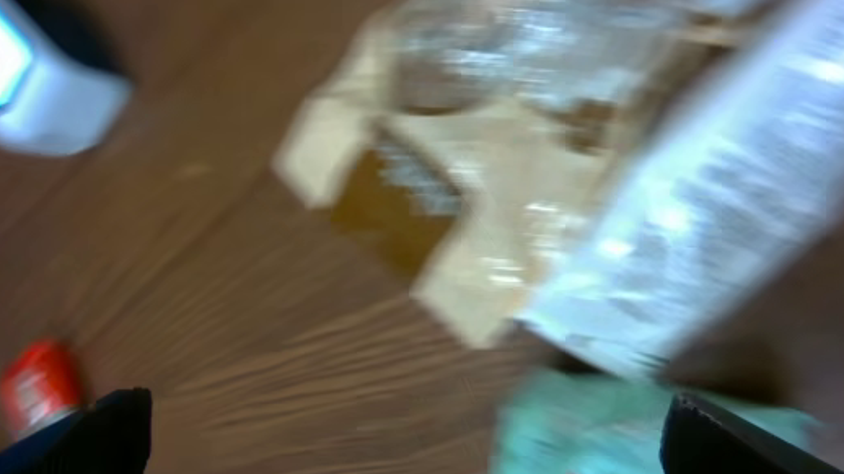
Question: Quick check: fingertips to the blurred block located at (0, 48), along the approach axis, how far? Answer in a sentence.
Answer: Projected onto the approach axis, the distance from the fingertips to the blurred block located at (0, 48) comes to 30.6 centimeters.

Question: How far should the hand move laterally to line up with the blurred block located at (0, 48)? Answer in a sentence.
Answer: For the fingers to line up with the blurred block located at (0, 48), the hand should shift 28.1 centimeters to the left.

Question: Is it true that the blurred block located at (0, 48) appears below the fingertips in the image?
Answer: No.

